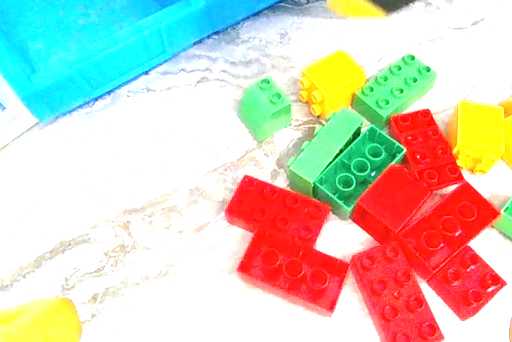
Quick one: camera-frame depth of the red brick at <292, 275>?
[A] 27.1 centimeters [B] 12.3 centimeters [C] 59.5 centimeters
[A] 27.1 centimeters
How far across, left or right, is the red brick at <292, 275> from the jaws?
0.1 centimeters right
